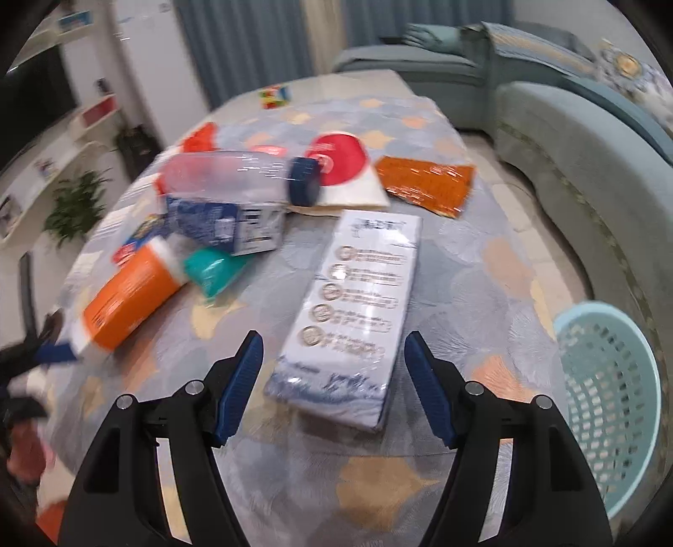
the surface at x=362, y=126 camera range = 36 centimeters
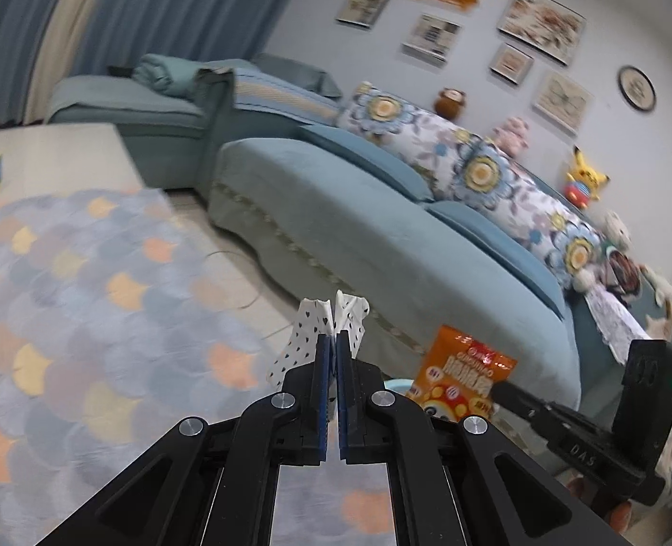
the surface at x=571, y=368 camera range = 59 centimeters
